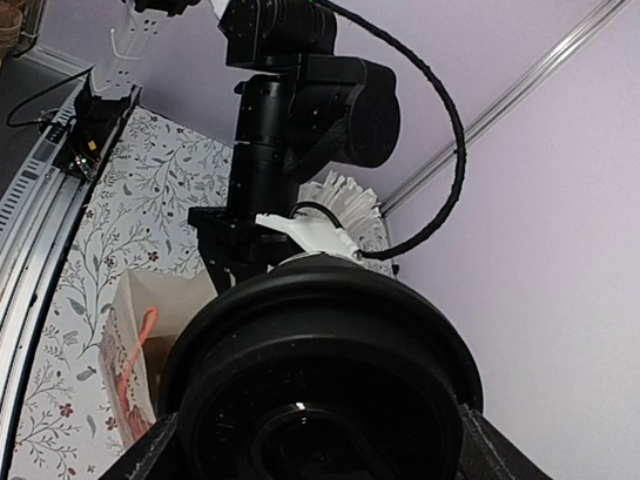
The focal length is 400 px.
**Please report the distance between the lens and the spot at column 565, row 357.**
57.8 cm

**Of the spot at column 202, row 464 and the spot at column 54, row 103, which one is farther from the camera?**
the spot at column 54, row 103

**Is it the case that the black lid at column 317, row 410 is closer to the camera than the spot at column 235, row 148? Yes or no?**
yes

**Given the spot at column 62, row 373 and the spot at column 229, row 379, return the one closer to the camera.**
the spot at column 229, row 379

